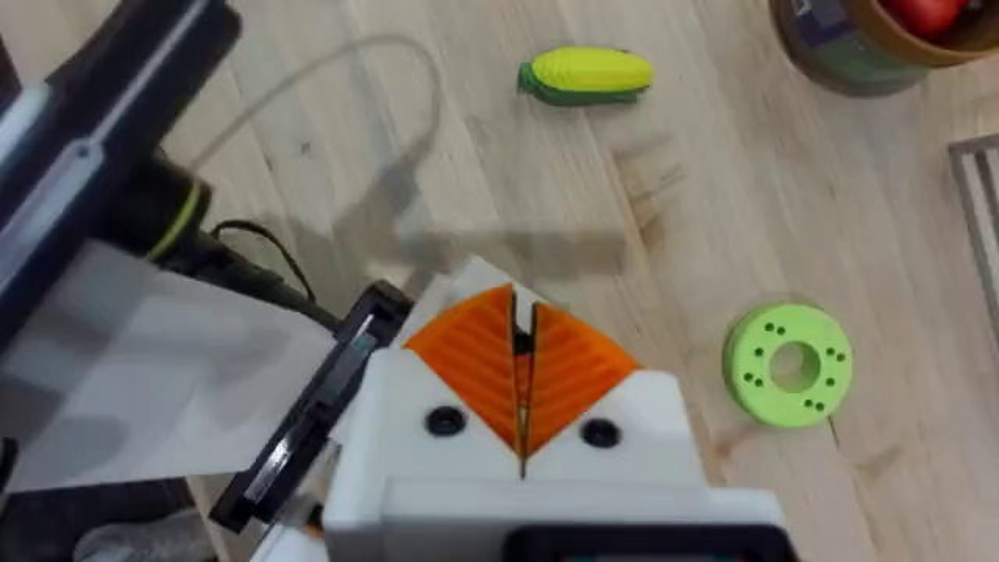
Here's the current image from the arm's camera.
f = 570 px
Input: What's the distance between the olive bucket at pixel (851,44) and the yellow vegetable at pixel (586,74) (cm)?
Output: 16
Input: Can you estimate how long the yellow vegetable is (cm)?
Output: 9
Input: I'd like to know the width of the yellow vegetable. [cm]
Output: 4
